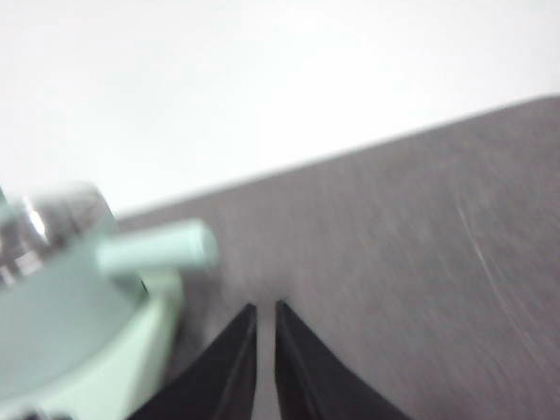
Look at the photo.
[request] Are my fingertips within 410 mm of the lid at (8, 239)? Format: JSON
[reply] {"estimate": true}
